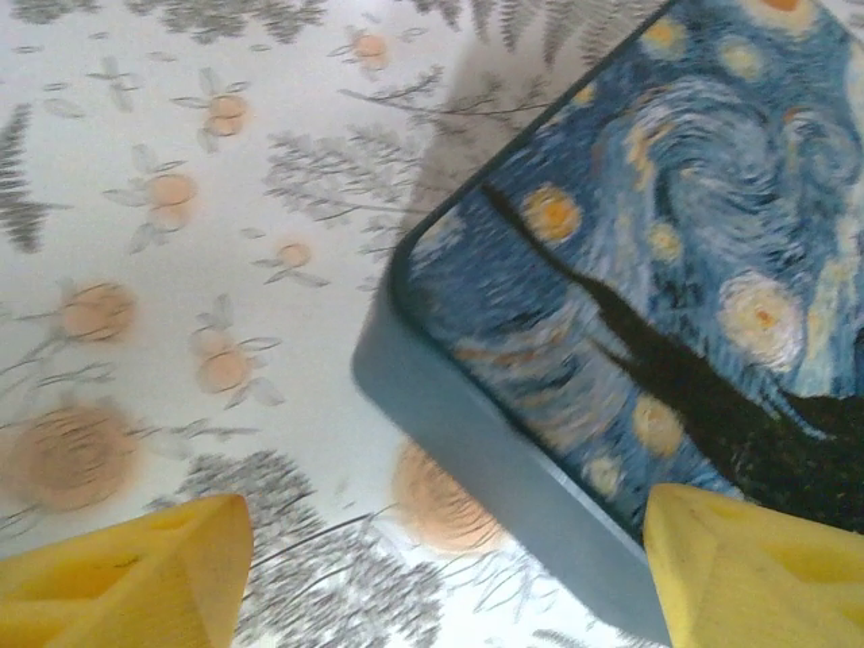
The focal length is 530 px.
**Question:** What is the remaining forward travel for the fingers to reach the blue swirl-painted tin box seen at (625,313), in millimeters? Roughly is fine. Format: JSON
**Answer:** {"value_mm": 28}

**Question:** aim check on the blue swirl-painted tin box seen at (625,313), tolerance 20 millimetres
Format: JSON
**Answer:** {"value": false}

